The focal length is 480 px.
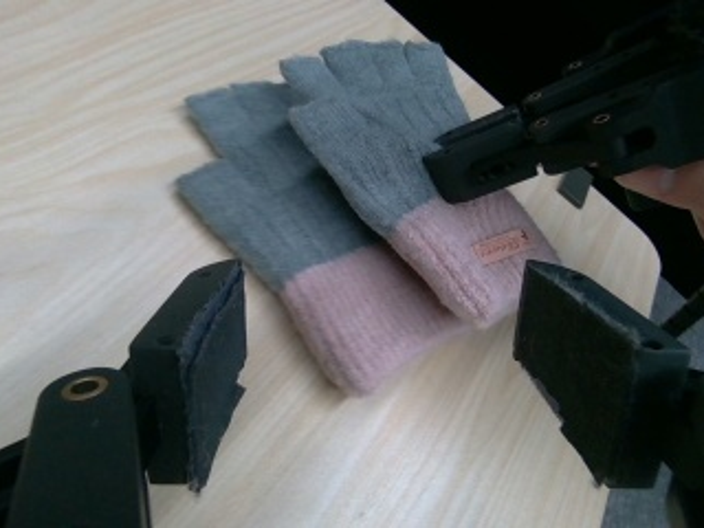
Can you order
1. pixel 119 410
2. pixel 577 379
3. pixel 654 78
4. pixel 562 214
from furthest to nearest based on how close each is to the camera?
pixel 562 214 → pixel 654 78 → pixel 577 379 → pixel 119 410

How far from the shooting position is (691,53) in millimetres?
149

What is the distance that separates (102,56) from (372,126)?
5.24 inches

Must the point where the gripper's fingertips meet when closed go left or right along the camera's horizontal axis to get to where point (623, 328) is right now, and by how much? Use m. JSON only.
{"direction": "right", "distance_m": 0.034}

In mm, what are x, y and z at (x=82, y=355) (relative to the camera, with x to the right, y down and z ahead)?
(-89, 30, 155)

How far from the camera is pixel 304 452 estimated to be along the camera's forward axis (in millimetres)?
170

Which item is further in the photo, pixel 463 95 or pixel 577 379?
pixel 463 95

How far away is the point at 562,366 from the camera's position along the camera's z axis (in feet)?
0.287

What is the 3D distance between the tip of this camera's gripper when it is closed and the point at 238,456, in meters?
0.087

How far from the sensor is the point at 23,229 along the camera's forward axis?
0.166 m

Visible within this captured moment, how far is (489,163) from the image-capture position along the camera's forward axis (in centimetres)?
18.3

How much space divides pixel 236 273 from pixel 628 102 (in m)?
0.127

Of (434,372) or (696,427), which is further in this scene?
(434,372)

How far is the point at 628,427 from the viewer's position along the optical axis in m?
0.072

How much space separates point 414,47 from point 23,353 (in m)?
0.220

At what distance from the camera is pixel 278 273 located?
0.187m

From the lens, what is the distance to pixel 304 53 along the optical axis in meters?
0.287

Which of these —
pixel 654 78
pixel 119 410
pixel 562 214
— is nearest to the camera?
pixel 119 410

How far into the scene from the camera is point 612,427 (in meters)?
0.074

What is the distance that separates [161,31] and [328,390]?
0.659 ft

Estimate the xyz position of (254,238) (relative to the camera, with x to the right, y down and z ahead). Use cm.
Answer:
(-4.0, -1.0, 19.2)

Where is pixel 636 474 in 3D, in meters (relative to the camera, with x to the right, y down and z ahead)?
(0.044, 0.032, 0.074)

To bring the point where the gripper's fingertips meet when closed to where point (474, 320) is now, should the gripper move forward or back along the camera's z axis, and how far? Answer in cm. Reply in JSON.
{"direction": "forward", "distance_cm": 6.6}

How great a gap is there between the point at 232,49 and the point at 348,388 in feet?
0.642

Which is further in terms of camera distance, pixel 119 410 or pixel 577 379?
pixel 577 379

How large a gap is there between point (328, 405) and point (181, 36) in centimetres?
20.4

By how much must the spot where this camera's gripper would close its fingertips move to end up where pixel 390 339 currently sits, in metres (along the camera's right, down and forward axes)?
(0.008, 0.022, 0.073)
